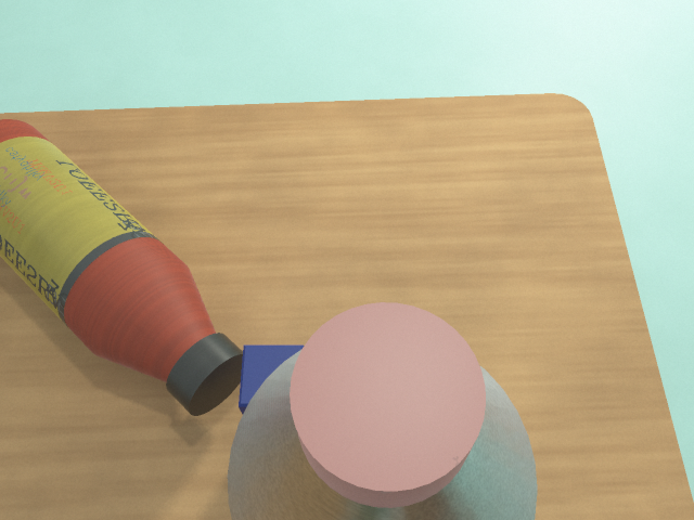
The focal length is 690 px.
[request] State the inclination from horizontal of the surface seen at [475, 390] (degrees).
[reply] Around 0°
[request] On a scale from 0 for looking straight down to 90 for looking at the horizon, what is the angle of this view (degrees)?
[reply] Around 30°
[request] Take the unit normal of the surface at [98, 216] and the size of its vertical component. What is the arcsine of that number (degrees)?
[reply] Around 62°
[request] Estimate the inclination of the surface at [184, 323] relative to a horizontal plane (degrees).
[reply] Around 31°
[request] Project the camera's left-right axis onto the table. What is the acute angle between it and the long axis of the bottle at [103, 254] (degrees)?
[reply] Around 43°
